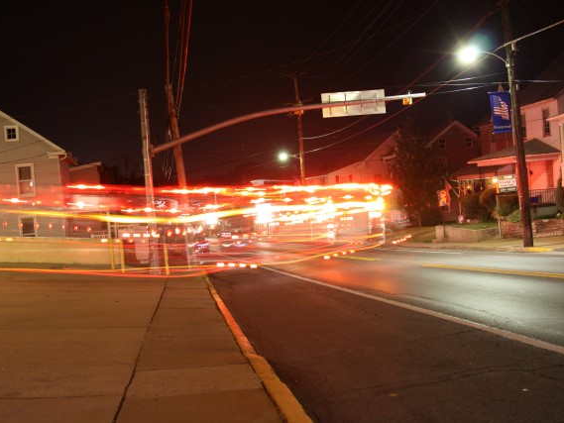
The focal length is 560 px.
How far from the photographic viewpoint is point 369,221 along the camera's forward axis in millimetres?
50347

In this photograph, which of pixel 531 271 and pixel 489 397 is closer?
pixel 489 397

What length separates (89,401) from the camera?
5.42 metres

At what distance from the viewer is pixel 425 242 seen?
118 feet

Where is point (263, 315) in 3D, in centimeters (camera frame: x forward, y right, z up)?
(1224, -41, -226)

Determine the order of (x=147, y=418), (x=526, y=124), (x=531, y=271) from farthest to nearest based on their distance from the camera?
(x=526, y=124) > (x=531, y=271) > (x=147, y=418)

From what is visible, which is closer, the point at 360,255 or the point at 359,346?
the point at 359,346

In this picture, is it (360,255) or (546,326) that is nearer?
(546,326)

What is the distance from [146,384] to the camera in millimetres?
6134

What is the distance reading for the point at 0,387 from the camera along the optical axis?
568 cm

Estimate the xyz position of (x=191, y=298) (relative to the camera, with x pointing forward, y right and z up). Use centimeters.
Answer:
(1478, -236, -229)

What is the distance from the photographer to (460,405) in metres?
5.47

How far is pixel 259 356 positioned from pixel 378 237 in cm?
3786

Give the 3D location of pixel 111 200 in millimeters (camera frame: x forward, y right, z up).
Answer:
(39667, -11997, 768)

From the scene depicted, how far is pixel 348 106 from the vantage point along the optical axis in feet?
58.1

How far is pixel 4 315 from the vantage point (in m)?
9.92

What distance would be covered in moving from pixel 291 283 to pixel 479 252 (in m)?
10.8

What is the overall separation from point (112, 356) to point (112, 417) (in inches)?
98.5

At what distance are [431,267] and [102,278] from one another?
35.8ft

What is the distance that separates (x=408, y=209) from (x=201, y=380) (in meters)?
41.3

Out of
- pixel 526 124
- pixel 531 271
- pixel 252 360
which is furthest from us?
pixel 526 124

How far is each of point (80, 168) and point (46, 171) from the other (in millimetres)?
5813

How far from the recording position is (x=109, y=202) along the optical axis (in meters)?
39.1
